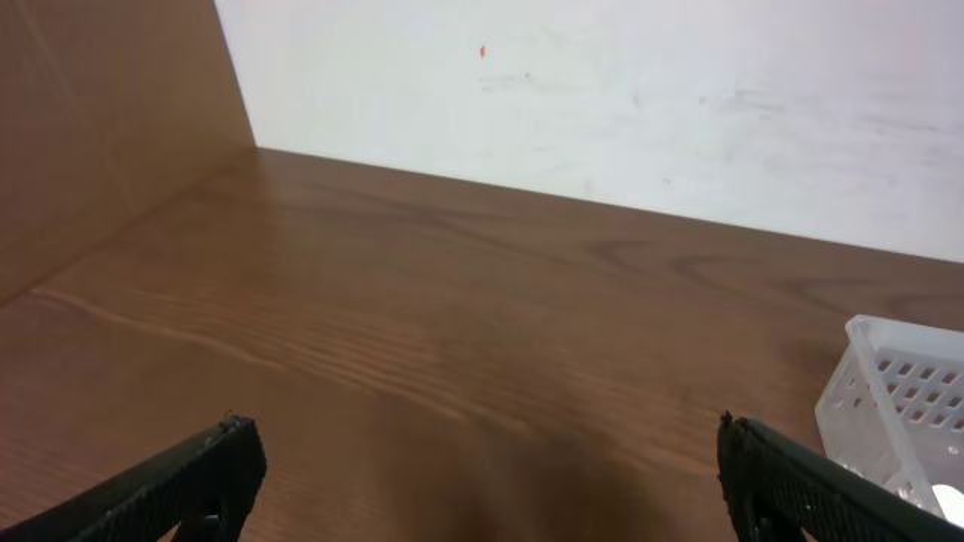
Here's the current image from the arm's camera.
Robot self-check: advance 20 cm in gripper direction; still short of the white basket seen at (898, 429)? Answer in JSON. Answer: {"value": false}
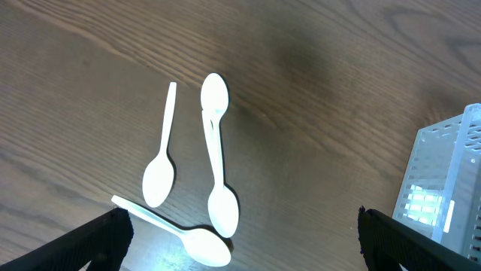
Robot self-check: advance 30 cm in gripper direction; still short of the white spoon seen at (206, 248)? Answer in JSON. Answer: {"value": false}
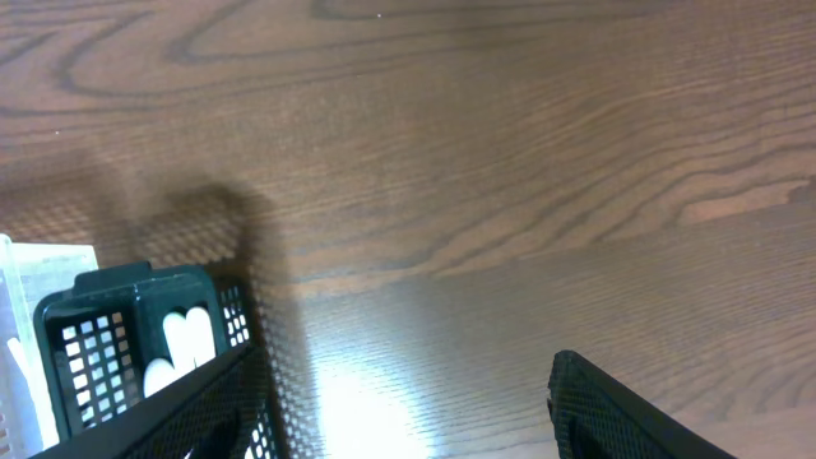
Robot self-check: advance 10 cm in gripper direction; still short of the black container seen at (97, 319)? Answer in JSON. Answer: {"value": true}
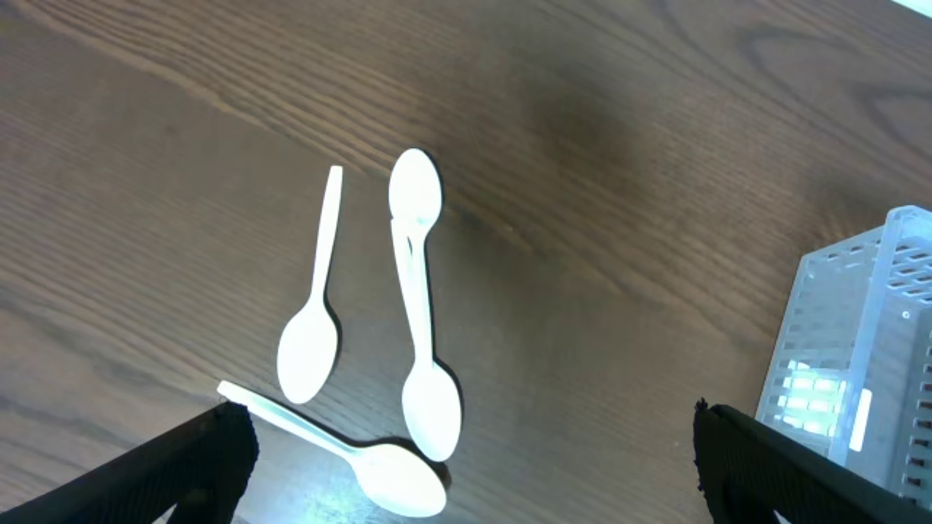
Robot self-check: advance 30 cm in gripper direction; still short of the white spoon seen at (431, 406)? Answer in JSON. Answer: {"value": false}
